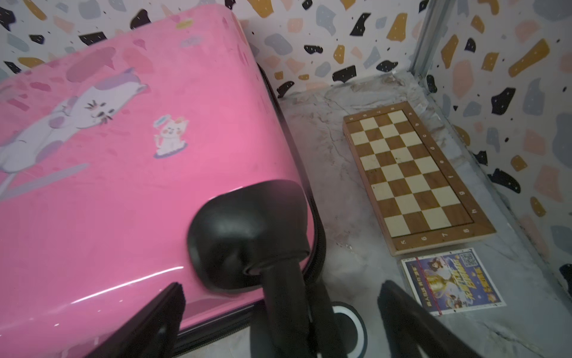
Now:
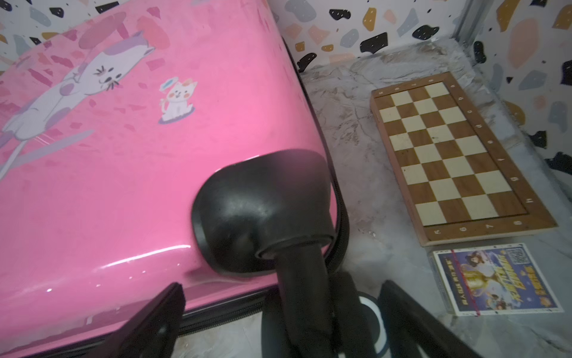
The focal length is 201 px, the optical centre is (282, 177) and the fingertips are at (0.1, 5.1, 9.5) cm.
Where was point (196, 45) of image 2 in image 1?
[187, 85]
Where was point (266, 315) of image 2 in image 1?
[253, 326]
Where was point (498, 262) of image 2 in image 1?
[454, 266]
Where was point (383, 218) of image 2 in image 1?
[358, 231]
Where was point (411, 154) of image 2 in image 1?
[379, 173]
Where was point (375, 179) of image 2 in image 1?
[350, 196]
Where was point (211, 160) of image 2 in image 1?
[203, 191]
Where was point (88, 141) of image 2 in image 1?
[83, 174]
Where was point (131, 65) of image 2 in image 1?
[124, 101]
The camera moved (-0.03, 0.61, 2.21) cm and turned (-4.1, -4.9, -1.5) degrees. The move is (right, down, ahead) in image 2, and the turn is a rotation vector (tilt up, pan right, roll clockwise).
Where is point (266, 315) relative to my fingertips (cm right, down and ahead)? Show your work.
Match in image 1: (253, 326)
Lens distortion: small, but non-square pixels can throw off triangulation
Depth by eye: about 10.8 cm
Right of the camera: about -0.9 cm
Down from the camera: about 6.9 cm
Offset = (right, down, depth) - fingertips = (-0.9, 6.9, 10.8) - (0.1, 5.1, 9.5) = (-1.0, 1.8, 1.3) cm
Between the fingers? no
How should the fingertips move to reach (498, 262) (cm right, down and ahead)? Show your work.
Match in image 1: (454, 266)
Lens distortion: small
Corrected for the turn = (454, 266) rotated by (4.1, 4.9, 1.5) degrees = (478, 261)
Disparity in x = 478 - 498 = -20 px
Pixels from centre = 478 - 282 = 196 px
Depth = (focal length * move right - pixels from centre * move ahead) / disparity = (201 * (-0.03) - 196 * 2.21) / (-20) = (-6.03 - 433.16) / (-20) = -439.19 / (-20) = 22.0 cm
Right of the camera: about 23.8 cm
Down from the camera: about 8.6 cm
Offset = (right, down, depth) - fingertips = (23.8, 8.6, 22.0) - (0.1, 5.1, 9.5) = (23.7, 3.5, 12.5) cm
Between the fingers? no
